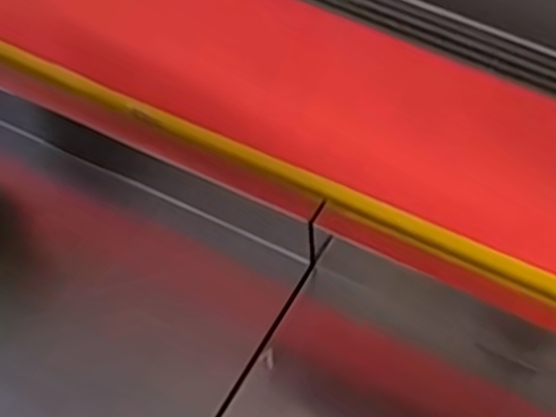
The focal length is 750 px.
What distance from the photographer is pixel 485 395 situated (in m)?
0.877

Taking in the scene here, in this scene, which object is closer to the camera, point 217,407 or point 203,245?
point 217,407

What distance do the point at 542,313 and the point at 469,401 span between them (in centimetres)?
13.9

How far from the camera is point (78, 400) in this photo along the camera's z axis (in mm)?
798

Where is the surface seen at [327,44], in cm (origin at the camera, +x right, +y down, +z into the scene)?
(5.2, -16.5, 74.3)

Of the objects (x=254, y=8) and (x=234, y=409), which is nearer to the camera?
(x=254, y=8)

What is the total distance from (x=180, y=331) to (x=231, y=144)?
223 mm

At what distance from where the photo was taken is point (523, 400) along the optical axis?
0.864m

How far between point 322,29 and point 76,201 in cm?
61.9

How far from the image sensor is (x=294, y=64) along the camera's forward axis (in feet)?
2.532

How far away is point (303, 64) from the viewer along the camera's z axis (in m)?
0.768

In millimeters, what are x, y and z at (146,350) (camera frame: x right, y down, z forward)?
(-137, 151, 825)

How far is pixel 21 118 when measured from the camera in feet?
3.539

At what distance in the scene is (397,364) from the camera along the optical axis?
2.925 feet

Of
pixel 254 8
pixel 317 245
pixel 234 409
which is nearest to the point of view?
pixel 254 8

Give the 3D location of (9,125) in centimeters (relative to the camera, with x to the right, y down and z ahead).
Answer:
(-36.6, -11.7, 108.1)

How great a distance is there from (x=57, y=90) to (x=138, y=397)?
1.323ft

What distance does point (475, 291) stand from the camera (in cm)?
85.9

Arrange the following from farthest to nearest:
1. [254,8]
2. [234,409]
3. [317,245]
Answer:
1. [317,245]
2. [234,409]
3. [254,8]

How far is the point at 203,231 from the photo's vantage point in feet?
2.978

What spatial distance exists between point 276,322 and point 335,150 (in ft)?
0.685

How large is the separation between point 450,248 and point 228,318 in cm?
26.5
